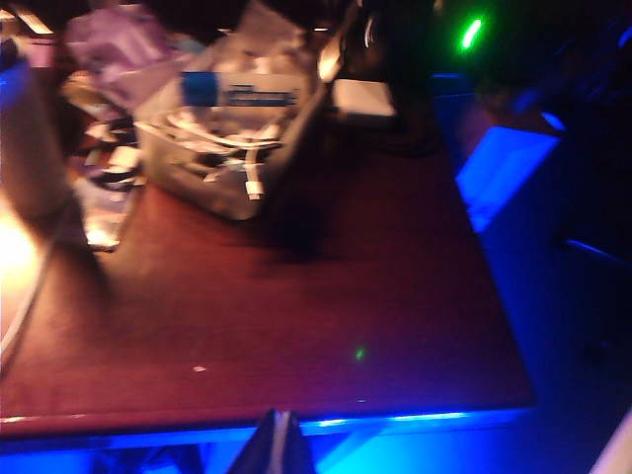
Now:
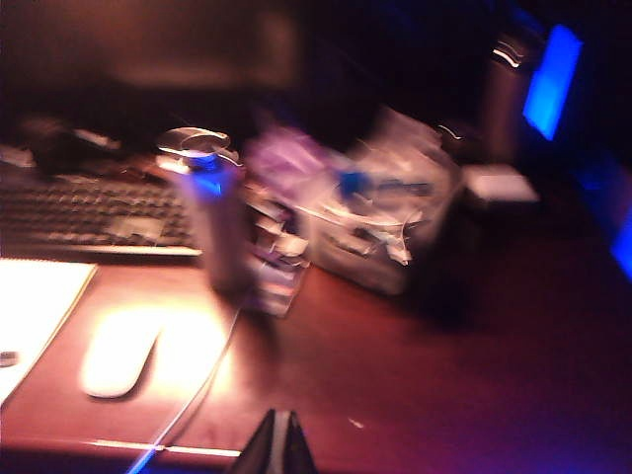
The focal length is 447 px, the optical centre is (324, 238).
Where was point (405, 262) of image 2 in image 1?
[256, 195]
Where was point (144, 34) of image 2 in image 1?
out of view
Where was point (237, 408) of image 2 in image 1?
[57, 364]
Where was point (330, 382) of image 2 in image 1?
[169, 325]
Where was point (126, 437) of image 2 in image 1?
out of view
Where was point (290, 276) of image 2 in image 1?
[121, 198]
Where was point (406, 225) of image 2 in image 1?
[257, 147]
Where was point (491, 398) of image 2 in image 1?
[332, 329]
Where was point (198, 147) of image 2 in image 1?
out of view
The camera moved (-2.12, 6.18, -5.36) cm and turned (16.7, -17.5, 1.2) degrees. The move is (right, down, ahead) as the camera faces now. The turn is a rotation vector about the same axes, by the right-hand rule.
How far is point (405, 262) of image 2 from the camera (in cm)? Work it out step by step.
In image 1: (256, 195)
Lens distortion: small
Corrected for the turn = (256, 195) rotated by (-16.7, 17.5, -1.2) degrees = (395, 328)
Shift in y = 328 − 262 = 66 px
Pixels from centre = 328 − 238 = 90 px
Depth = (focal length × move down − pixels from centre × move ahead) ÷ shift = (447 × 6.18 − 90 × (-5.36)) ÷ 66 = (2762.46 − (-482.4)) ÷ 66 = 3244.86 ÷ 66 = 49.2 cm
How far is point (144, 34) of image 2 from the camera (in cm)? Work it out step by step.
In image 1: out of view, so can't triangulate
Depth ≈ 75.9 cm
